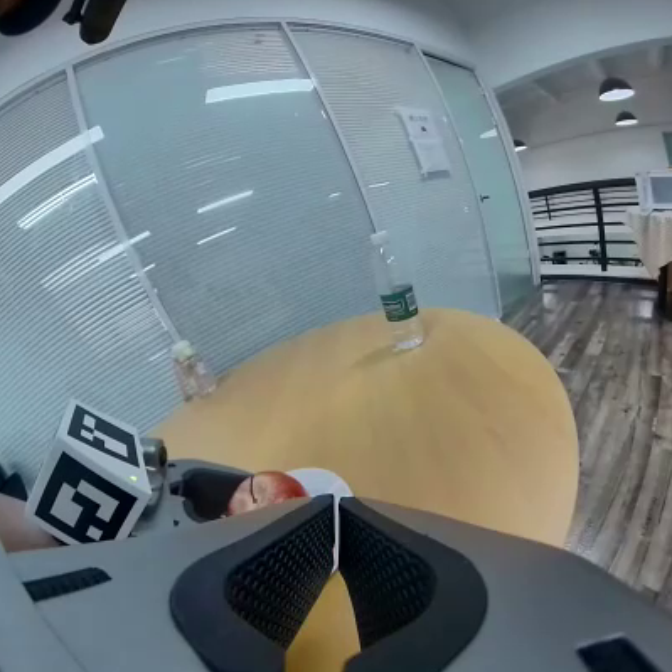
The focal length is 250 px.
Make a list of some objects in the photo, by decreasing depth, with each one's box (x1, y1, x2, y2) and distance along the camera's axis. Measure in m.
- clear plastic bottle: [170, 340, 216, 401], 0.745 m
- clear plastic bottle: [371, 231, 424, 350], 0.445 m
- white plate: [288, 468, 352, 573], 0.285 m
- red apple: [227, 472, 308, 515], 0.206 m

